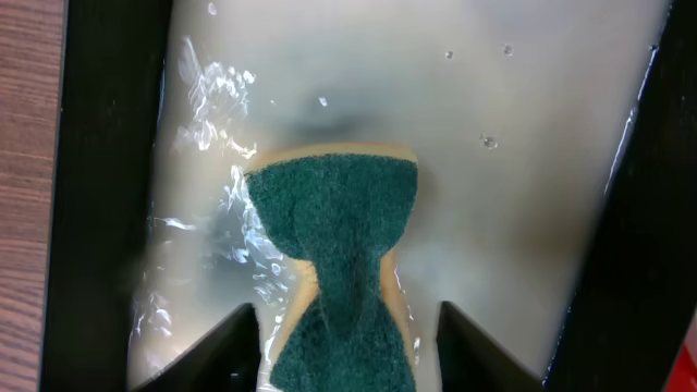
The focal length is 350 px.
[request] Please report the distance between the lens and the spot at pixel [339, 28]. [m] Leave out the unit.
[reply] 0.13
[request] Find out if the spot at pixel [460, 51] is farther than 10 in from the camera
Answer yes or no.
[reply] No.
